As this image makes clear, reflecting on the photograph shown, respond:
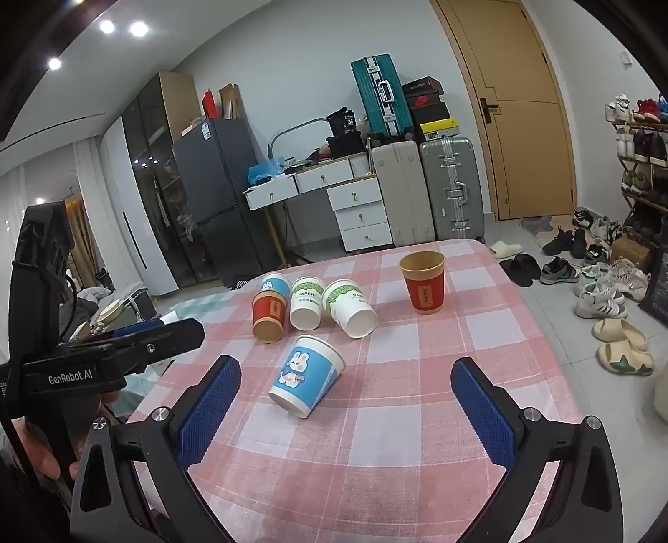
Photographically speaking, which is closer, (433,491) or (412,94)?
(433,491)

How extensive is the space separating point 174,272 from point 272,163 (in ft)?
5.531

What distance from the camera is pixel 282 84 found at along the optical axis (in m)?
1.663

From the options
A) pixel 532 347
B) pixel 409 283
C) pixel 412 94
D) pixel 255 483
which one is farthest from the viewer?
pixel 412 94

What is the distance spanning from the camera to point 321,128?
1.789 m

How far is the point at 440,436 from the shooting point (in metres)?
0.215

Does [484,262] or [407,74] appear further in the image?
[407,74]

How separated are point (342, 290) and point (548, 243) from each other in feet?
5.098

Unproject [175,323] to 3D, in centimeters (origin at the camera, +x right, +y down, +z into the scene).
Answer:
(-9.8, 2.0, 12.5)

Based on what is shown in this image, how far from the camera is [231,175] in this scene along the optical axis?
1721mm

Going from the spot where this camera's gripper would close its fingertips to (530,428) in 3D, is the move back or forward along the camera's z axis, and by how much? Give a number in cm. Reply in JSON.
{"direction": "back", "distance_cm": 7.3}

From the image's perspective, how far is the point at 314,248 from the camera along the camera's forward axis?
7.789 feet

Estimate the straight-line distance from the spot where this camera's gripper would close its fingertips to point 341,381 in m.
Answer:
0.214

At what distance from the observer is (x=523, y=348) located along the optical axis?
0.268 m

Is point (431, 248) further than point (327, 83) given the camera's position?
No

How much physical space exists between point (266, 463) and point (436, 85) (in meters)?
2.062

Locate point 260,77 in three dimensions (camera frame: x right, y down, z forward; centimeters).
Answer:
(-76.9, -194.1, 164.1)

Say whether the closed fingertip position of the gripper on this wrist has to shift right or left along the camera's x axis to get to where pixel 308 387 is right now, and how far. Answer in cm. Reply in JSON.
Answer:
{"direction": "left", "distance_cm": 4.3}

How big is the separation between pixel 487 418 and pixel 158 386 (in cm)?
57.0

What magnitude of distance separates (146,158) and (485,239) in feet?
10.628

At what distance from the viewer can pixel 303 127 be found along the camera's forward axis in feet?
5.935

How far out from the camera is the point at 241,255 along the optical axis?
201.5cm

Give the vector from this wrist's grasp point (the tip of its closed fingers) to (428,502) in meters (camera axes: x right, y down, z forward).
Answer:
(0.072, 0.149, 0.029)

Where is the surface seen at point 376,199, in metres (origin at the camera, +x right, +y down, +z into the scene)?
(0.206, -0.596, 1.606)

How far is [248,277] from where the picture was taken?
2124mm

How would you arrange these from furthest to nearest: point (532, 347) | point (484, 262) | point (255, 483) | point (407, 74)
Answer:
point (407, 74) → point (484, 262) → point (532, 347) → point (255, 483)

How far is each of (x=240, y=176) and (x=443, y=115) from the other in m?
1.601
